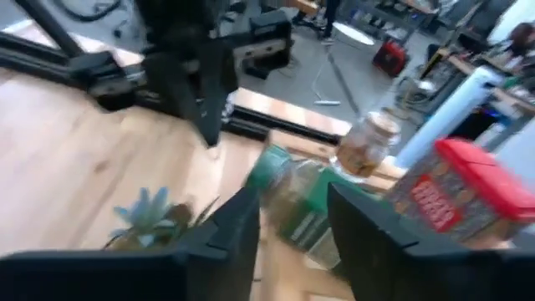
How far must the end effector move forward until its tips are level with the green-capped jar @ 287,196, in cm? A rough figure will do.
Approx. 4 centimeters.

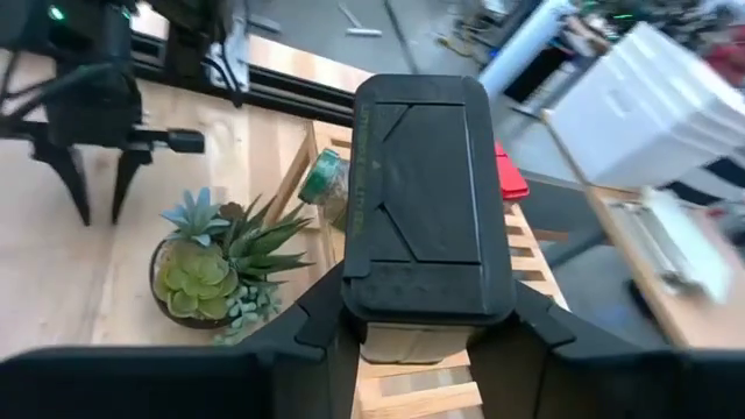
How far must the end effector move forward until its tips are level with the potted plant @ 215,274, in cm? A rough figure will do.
Approx. 18 centimeters.

